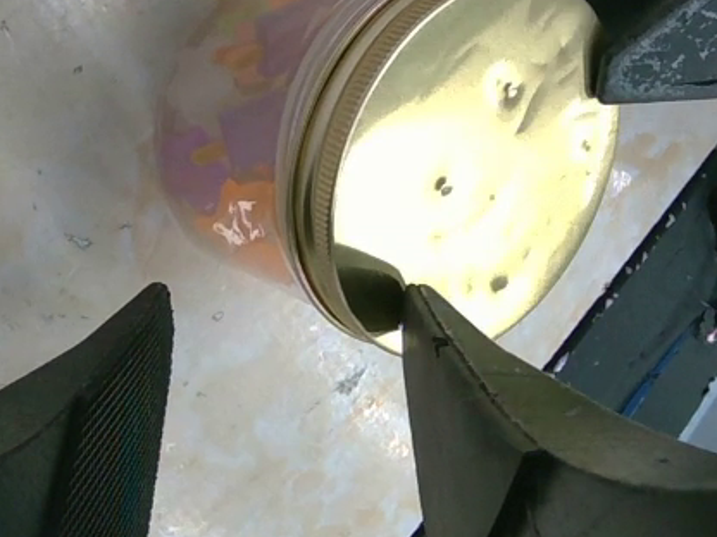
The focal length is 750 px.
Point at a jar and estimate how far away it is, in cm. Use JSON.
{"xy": [385, 140], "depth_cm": 13.4}
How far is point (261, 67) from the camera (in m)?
0.155
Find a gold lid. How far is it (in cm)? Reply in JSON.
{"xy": [461, 131], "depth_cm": 14.4}
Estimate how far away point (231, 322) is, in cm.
20.9
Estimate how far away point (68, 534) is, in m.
0.075
